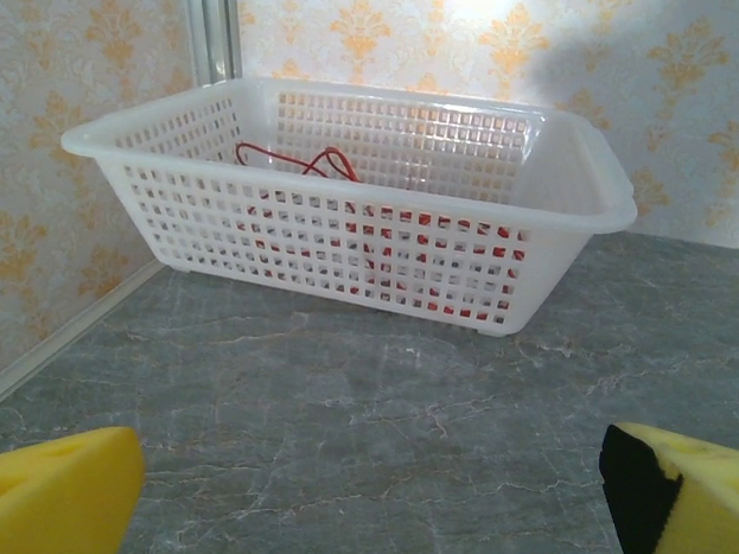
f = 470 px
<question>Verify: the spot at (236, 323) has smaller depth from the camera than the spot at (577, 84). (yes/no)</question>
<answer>yes</answer>
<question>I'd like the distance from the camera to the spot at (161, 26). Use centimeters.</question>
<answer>roughly 41.0 centimetres</answer>
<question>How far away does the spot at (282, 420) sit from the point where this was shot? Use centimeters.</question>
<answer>roughly 24.2 centimetres</answer>
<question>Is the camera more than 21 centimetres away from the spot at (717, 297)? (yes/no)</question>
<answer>yes</answer>
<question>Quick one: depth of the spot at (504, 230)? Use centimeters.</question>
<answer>roughly 23.8 centimetres</answer>
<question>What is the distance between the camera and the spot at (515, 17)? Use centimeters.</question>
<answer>roughly 40.7 centimetres</answer>
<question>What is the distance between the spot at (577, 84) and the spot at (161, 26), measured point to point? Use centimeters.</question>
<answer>roughly 37.6 centimetres</answer>
